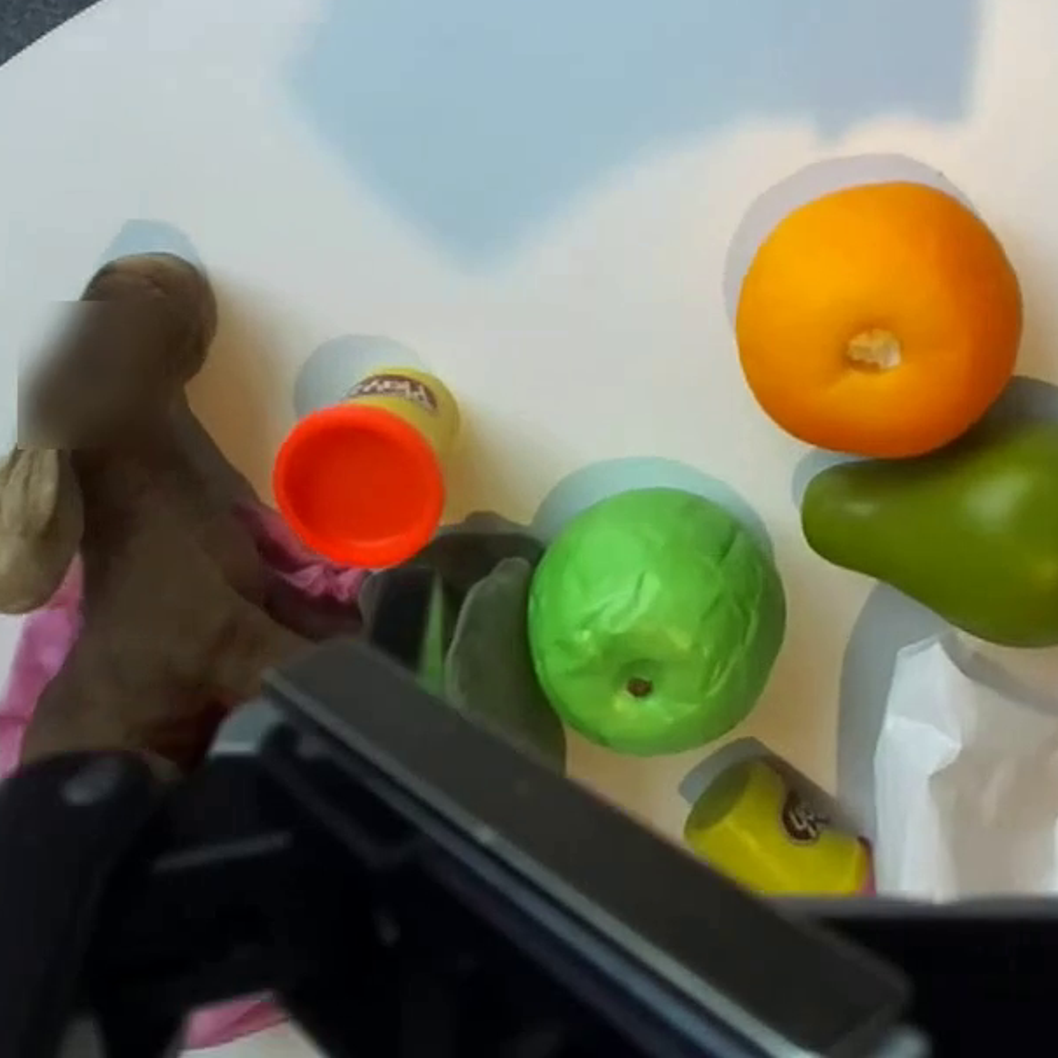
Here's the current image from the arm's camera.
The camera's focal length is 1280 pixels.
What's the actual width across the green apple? 3.1in
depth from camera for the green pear 13.8in
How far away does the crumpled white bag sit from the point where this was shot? 15.3in
